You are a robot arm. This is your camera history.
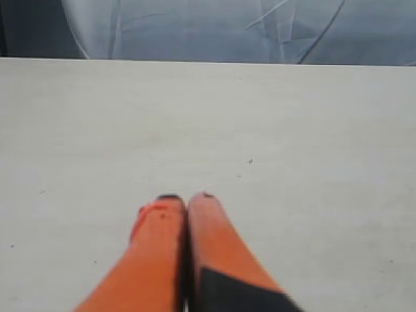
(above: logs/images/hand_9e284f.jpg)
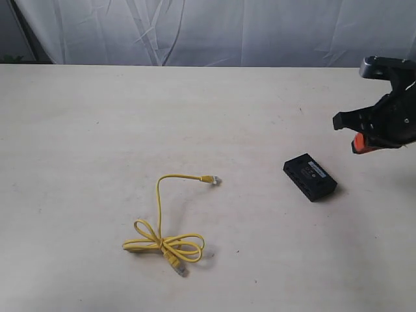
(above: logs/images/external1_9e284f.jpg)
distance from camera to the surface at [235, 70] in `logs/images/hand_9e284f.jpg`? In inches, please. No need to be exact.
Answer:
26
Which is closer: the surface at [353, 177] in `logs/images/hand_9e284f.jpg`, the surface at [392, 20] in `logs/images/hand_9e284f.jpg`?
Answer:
surface at [353, 177] in `logs/images/hand_9e284f.jpg`
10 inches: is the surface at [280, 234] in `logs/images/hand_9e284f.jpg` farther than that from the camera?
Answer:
Yes.
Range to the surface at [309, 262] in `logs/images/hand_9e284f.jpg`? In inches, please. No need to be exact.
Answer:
16
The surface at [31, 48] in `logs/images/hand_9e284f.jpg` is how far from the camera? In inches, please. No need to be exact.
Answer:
41
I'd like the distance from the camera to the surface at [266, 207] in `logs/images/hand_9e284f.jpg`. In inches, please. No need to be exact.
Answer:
18
